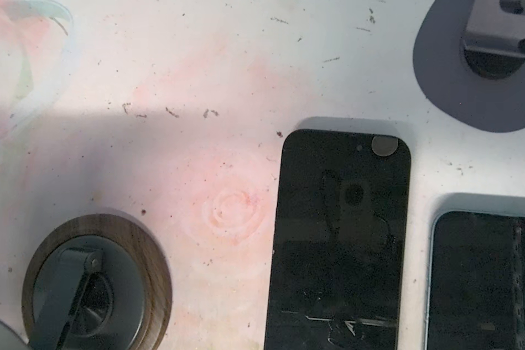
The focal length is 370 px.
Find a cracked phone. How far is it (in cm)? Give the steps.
Location: (333, 279)
Edges: (270, 273), (401, 285)
Size in the image = sqrt((401 - 270)^2 + (285 - 273)^2) = 132 px
Actual size ≈ 7.2 cm
Distance from the camera = focal length * actual size / size in the image = 370 * 7.2 / 132 = 20.2 cm
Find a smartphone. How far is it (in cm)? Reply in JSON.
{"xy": [508, 307], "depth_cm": 19.5}
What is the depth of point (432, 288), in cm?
20.0
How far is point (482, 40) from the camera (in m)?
0.156
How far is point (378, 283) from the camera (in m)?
0.204
